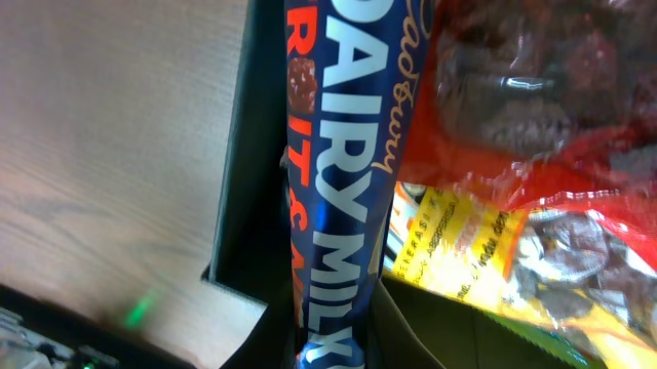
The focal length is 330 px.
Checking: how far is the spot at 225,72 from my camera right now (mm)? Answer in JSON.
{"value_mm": 173}
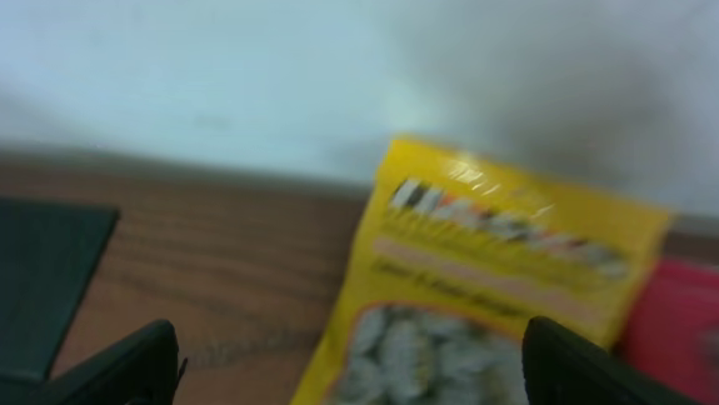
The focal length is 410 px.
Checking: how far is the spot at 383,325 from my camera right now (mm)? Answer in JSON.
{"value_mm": 162}
